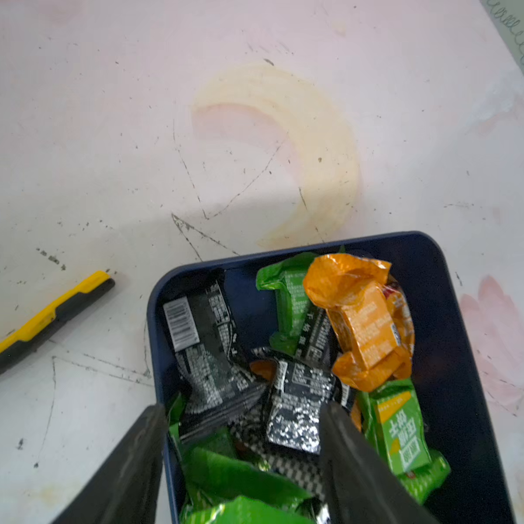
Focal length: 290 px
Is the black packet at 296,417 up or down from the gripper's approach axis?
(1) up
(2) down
2
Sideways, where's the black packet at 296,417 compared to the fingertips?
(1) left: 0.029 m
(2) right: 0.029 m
2
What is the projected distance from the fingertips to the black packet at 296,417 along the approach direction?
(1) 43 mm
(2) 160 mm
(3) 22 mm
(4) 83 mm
1
